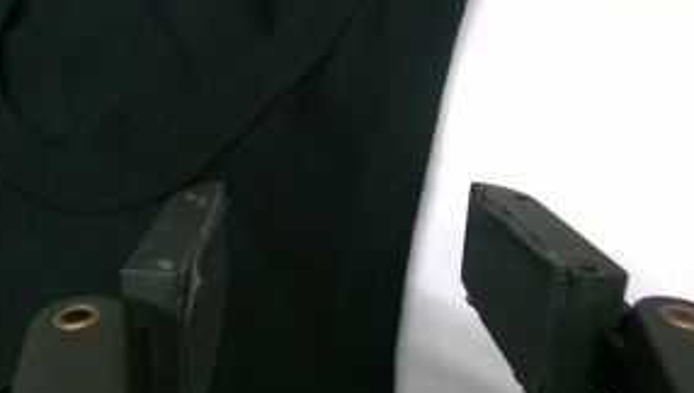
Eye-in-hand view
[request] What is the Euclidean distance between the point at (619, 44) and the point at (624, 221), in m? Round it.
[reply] Around 0.06 meters.
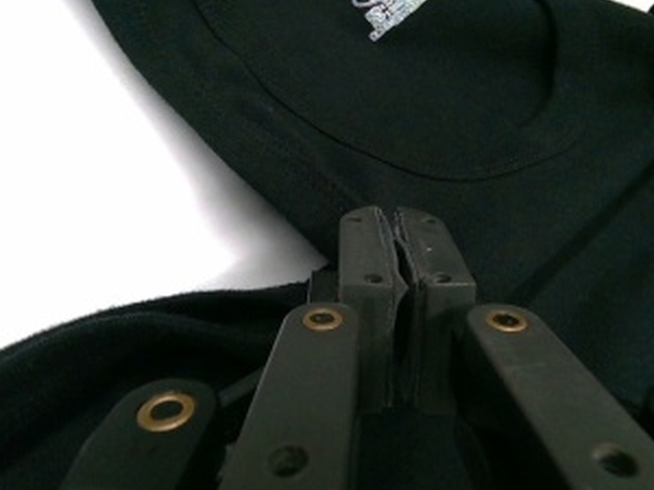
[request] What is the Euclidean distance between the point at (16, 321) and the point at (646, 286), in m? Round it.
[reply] Around 0.20 meters.
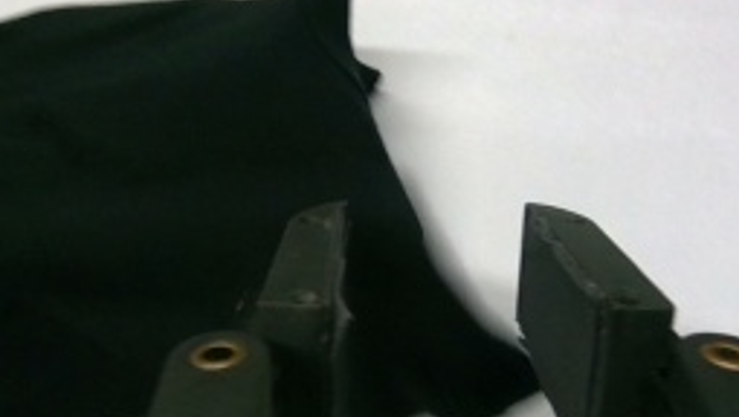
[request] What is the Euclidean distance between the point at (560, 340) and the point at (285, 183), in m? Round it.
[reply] Around 0.12 meters.
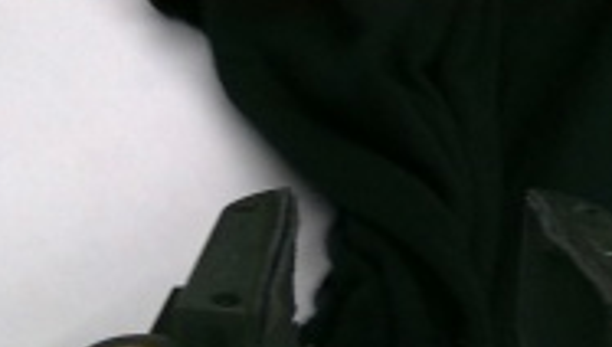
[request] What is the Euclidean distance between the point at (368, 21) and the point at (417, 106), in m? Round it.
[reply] Around 0.03 meters.
